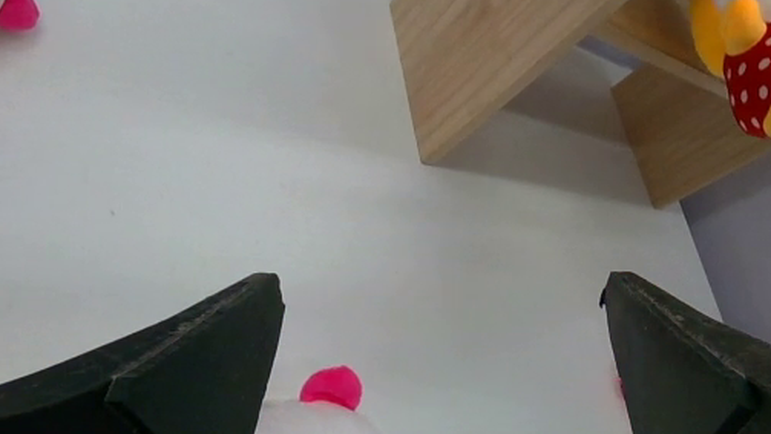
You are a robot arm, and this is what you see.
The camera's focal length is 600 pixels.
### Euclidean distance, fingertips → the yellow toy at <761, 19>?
Roughly 35.7 cm

